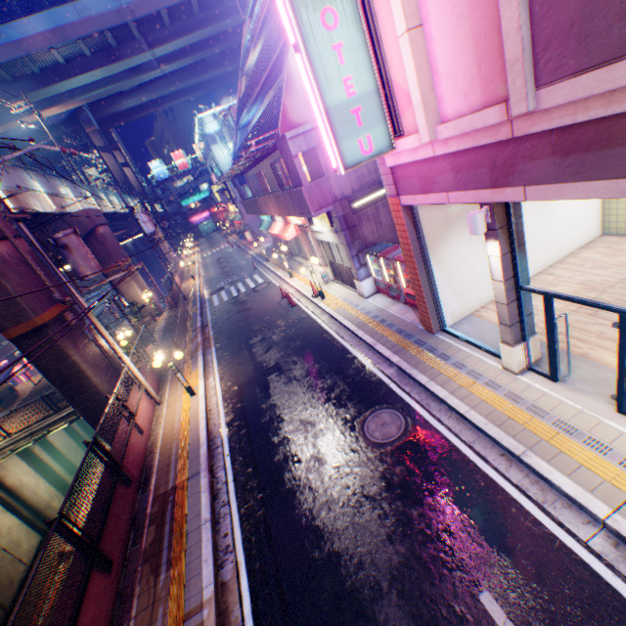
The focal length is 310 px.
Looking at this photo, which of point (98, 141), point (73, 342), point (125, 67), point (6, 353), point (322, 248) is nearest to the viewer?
point (73, 342)

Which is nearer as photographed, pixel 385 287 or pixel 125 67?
pixel 385 287

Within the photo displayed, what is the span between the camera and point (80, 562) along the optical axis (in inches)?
234

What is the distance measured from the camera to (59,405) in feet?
52.8

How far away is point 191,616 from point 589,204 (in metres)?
15.8

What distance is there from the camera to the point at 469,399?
24.4 feet

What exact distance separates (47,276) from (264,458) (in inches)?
477

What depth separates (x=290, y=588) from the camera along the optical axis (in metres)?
5.71

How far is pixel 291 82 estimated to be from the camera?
10.8 m

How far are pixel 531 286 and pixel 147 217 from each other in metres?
24.9

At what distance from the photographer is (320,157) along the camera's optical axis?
12.0m

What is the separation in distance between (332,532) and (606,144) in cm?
765

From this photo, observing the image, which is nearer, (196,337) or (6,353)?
(196,337)

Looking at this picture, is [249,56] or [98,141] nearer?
[249,56]

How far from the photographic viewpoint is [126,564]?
7113mm

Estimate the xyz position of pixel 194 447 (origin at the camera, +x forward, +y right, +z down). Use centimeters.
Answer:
(984, -373, 423)

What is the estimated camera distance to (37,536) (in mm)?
17094

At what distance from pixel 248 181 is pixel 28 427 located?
73.5ft

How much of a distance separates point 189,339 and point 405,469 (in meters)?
15.0

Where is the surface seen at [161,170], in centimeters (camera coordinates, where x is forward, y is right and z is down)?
(7831, -3781, -3561)

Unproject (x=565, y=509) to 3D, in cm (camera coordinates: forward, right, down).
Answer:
(515, 416, 323)

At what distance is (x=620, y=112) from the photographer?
356 centimetres

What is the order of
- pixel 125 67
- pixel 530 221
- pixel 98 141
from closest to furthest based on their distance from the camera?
1. pixel 530 221
2. pixel 125 67
3. pixel 98 141
